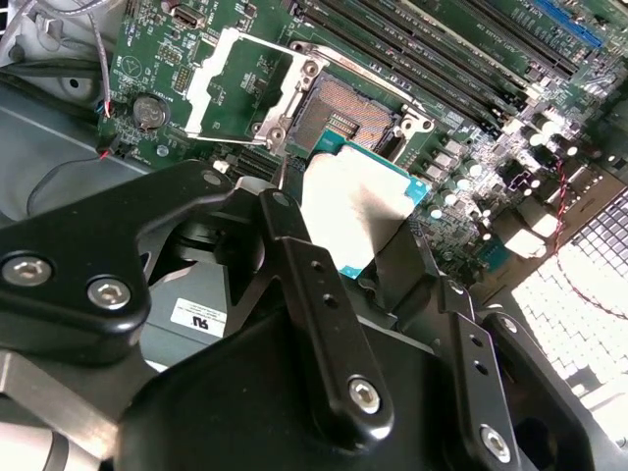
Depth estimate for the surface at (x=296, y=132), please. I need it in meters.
~0.253 m
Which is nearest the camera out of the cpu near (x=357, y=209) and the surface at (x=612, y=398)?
The cpu near (x=357, y=209)
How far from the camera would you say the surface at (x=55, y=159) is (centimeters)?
~23.7 cm
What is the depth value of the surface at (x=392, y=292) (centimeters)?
~14.1 cm
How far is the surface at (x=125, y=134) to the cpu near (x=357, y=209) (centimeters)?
~19.3 cm
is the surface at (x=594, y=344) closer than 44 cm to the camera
Yep
